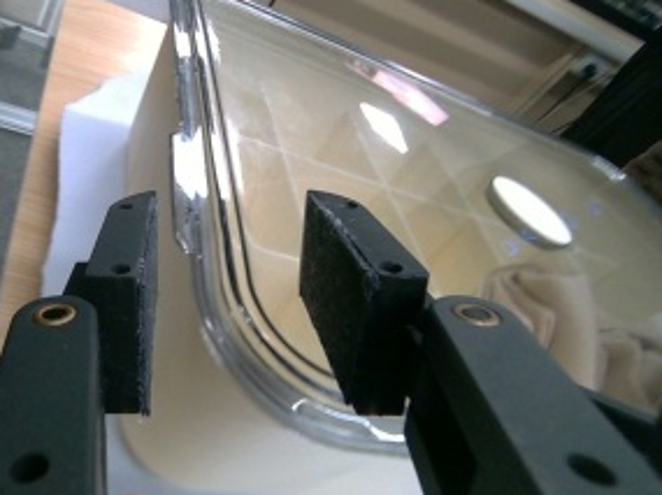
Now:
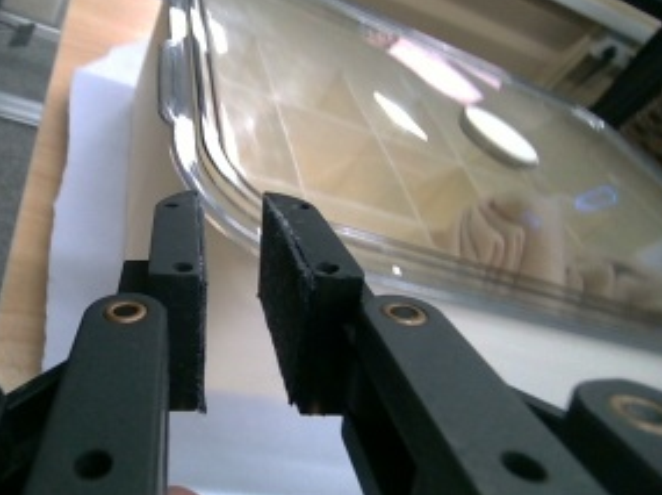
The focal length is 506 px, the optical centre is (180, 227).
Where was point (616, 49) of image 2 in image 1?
[597, 67]
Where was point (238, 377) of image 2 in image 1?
[247, 481]
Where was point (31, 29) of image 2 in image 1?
[16, 31]
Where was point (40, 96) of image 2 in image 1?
[27, 103]
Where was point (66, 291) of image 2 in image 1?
hidden
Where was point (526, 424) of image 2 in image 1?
on the gripper
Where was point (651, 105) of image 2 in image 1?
[655, 147]
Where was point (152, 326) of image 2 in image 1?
on the gripper
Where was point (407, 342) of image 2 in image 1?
on the gripper
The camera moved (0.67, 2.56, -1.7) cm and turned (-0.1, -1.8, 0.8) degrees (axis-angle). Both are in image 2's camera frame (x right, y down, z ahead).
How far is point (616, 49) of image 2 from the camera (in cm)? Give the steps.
Match in image 1: (597, 67)
Lens distortion: small
With the camera's turn undone = (597, 67) rotated by (0.1, 1.8, -0.8) degrees = (622, 56)
Shift in y = 56 - 49 = 7 px, too small to triangulate
Depth ≈ 155.7 cm
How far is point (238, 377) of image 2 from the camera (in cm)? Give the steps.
Match in image 1: (247, 481)
Lens distortion: small
With the camera's turn undone = (247, 481) rotated by (0.1, 1.8, -0.8) degrees = (267, 480)
Shift in y = 480 - 377 = 103 px
Pixels from centre = 480 - 227 = 253 px
Depth = (focal length × move down - pixels from centre × move ahead) / shift = (506 × 2.56 - 253 × (-1.7)) / 103 = (1295.36 - (-430.1)) / 103 = 1725.46 / 103 = 16.8 cm
